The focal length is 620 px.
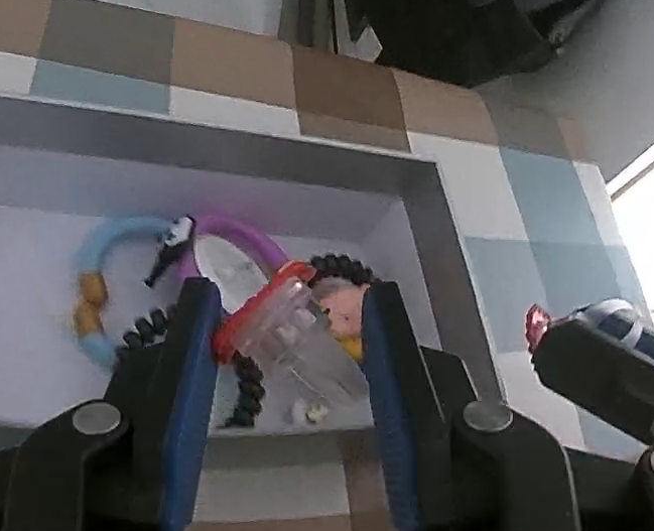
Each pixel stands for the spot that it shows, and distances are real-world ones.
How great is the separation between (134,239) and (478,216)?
176 mm

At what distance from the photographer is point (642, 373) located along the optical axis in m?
0.13

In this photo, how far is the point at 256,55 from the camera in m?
0.30

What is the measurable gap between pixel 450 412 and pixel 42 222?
17.6 cm

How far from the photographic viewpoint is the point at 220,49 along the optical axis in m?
0.29

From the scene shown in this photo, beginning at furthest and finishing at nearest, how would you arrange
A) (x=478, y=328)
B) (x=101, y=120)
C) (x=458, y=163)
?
1. (x=458, y=163)
2. (x=478, y=328)
3. (x=101, y=120)

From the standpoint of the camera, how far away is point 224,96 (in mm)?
281

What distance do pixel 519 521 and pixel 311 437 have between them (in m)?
0.10

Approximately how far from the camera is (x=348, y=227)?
0.26 meters

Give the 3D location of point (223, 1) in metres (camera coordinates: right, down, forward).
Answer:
(-0.168, -0.425, 0.933)

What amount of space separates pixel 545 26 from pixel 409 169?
1.077ft

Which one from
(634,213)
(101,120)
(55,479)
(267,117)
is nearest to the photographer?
(55,479)

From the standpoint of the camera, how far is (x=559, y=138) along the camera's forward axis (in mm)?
380

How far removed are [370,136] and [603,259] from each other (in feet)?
0.52

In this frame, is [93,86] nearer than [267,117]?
Yes

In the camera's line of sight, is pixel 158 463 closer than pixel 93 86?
Yes

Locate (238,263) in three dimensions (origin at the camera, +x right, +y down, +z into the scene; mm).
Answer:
(-31, 0, 220)

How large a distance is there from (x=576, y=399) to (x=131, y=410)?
10.6 cm

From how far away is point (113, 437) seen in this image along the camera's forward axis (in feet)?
0.25

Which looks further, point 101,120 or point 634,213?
point 634,213

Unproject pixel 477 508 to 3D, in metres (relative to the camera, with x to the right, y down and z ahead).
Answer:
(0.019, 0.031, 0.073)

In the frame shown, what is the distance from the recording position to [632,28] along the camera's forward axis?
46.7cm

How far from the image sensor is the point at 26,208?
208 mm
